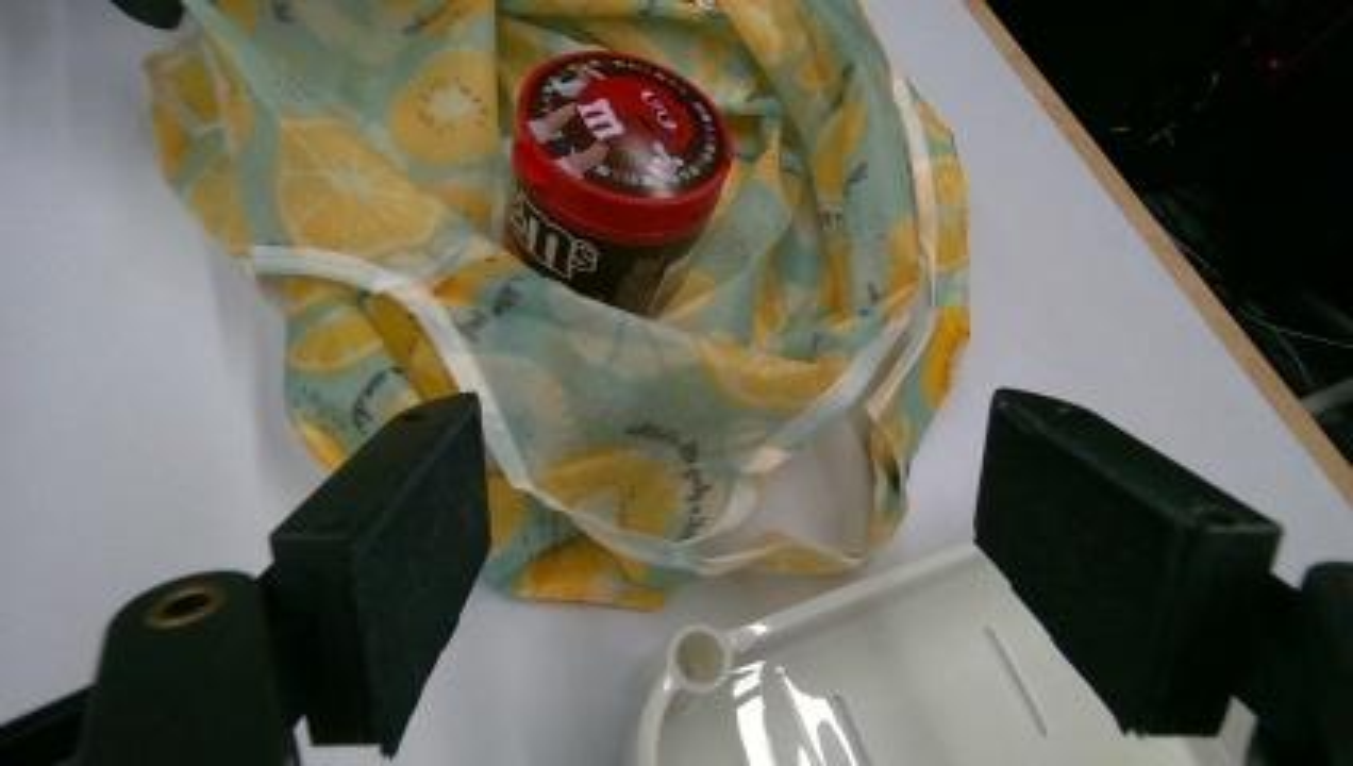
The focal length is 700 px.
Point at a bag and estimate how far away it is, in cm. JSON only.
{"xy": [365, 177], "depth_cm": 19.5}
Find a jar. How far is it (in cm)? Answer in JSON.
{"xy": [617, 157], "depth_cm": 19.1}
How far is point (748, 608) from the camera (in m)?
0.218
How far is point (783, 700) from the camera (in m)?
0.205
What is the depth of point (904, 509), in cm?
22.5
